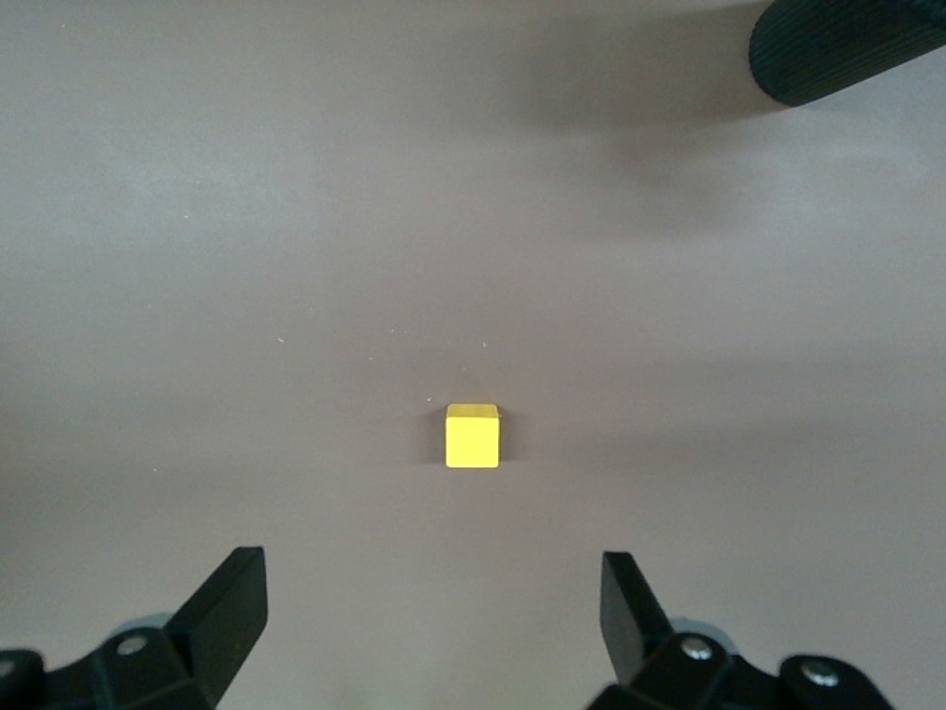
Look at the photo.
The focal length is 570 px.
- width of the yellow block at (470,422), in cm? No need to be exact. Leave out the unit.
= 5
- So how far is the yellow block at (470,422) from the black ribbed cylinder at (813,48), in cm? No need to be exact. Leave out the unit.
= 40
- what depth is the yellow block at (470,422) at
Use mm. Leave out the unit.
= 530
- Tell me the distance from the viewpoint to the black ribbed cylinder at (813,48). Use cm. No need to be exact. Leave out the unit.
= 42
